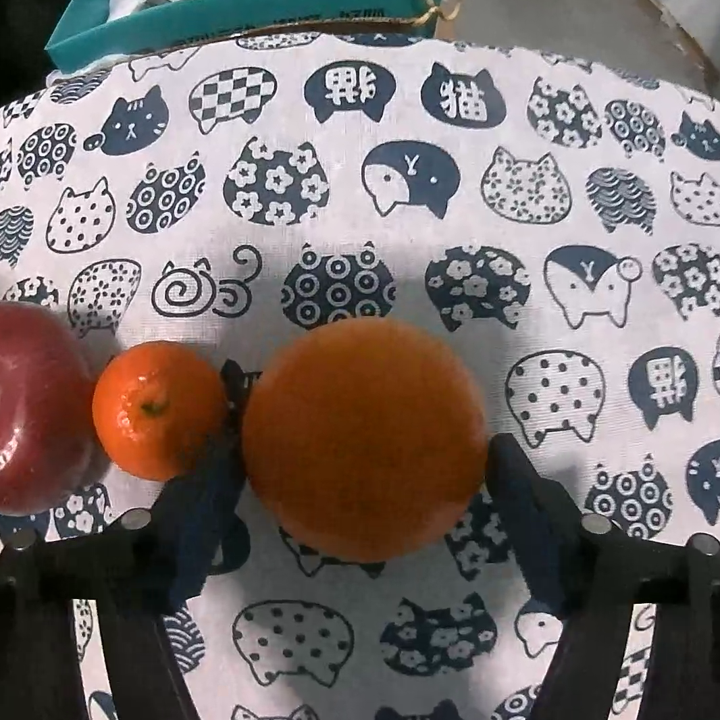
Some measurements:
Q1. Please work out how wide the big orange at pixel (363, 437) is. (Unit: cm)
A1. 6.1 centimeters

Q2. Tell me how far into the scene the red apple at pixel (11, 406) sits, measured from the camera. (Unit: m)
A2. 0.084 meters

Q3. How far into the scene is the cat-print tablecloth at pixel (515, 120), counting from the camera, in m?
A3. 0.161 meters

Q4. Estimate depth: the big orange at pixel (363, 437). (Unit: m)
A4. 0.089 meters

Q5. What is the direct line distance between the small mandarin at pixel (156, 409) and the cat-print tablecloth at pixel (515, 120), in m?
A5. 0.180 meters

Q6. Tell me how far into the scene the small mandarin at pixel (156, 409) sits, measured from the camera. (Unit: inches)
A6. 4.1 inches

